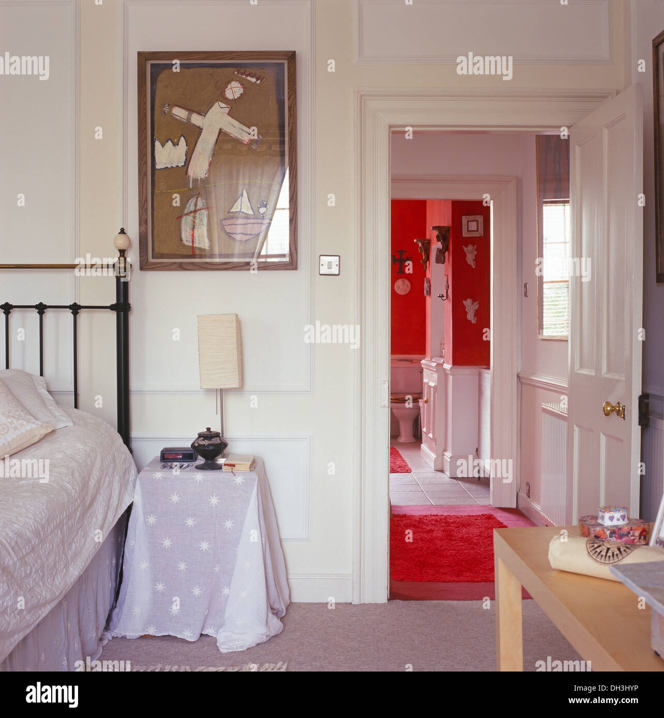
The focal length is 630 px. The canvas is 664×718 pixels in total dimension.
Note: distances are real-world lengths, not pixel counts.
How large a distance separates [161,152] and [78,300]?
2.48ft

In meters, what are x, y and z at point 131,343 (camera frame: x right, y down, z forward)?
(-0.90, -0.07, 2.84)

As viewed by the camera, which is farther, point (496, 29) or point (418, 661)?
point (496, 29)

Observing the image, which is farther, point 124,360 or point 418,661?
point 124,360

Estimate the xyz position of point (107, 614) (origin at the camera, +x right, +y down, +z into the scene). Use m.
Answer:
(-0.88, 1.01, 2.48)

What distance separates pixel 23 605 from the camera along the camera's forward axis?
1645mm

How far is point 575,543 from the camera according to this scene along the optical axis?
1.34 metres

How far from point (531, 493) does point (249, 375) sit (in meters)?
2.30

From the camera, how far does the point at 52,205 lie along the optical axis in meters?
2.81

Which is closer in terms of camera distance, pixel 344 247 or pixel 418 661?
pixel 418 661

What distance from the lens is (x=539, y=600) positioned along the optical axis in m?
1.31

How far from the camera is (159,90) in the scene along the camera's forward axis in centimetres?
280

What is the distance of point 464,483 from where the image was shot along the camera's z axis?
5.23 metres

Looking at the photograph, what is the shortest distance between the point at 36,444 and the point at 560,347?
279 centimetres

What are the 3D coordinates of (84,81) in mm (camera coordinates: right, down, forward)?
(-1099, -1229, 2803)

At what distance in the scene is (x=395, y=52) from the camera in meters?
2.80

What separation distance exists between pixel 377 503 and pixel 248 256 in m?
1.24

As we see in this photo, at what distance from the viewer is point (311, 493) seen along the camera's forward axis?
285 centimetres

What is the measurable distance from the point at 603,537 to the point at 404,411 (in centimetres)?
572

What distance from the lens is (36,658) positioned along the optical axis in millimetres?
1858

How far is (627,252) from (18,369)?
250 cm
